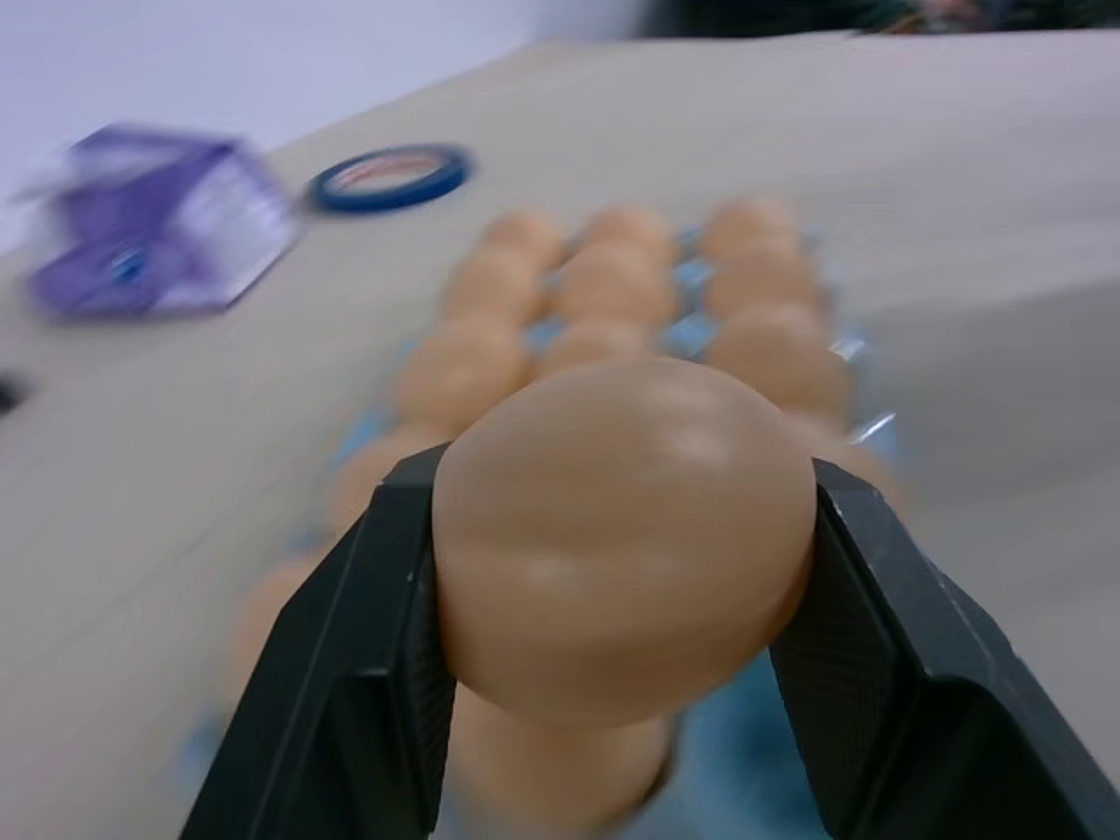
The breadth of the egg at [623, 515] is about 4.0 centimetres.
